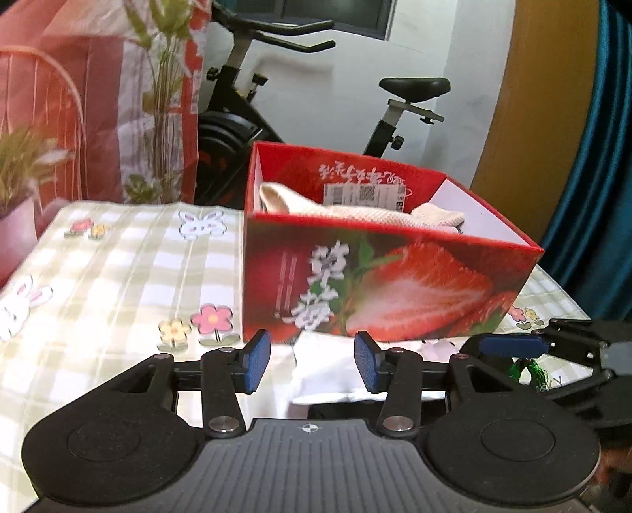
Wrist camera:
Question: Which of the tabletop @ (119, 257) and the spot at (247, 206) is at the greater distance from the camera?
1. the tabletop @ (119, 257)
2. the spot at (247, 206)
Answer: 1

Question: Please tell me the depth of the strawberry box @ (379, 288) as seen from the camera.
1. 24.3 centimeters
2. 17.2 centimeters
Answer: 1

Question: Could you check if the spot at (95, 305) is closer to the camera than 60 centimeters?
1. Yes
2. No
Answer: 1

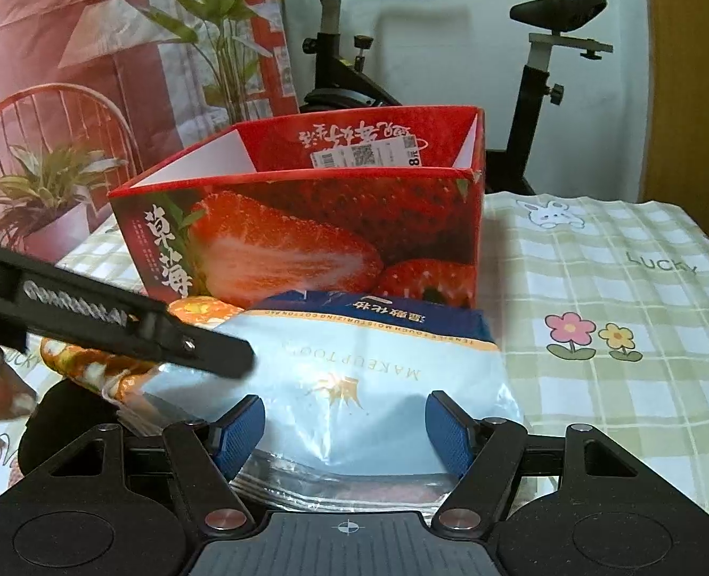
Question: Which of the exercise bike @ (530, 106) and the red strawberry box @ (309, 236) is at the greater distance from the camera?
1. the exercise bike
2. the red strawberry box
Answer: 1

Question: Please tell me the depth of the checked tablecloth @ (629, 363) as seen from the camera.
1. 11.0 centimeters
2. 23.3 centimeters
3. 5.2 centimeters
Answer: 2

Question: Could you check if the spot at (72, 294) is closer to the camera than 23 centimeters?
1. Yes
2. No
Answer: 1

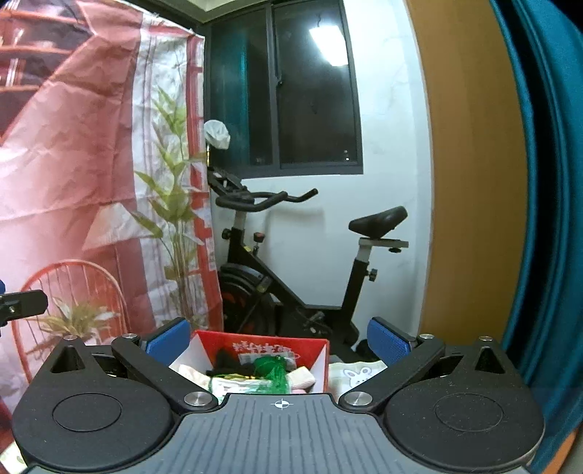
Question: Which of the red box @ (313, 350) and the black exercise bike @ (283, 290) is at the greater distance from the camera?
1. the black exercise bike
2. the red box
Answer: 1

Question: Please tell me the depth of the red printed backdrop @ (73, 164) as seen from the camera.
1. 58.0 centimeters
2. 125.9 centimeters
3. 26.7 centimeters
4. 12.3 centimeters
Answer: 1

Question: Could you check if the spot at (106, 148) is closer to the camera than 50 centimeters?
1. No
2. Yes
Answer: 1

